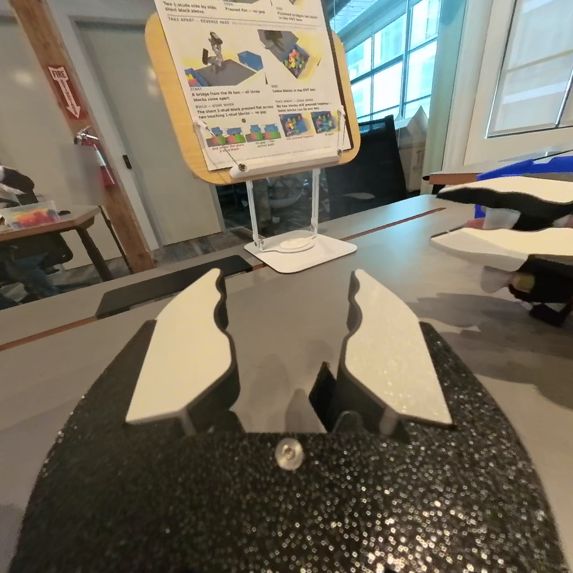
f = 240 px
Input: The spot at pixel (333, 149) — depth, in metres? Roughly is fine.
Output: approx. 0.45 metres
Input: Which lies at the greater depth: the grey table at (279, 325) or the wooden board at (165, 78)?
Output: the wooden board
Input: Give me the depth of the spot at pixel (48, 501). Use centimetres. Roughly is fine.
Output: approx. 5 centimetres
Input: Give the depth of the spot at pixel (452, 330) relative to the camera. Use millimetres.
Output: approx. 233 millimetres
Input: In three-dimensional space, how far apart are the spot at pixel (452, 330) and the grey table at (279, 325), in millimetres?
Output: approx. 176 millimetres
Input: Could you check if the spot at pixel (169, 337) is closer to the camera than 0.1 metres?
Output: yes
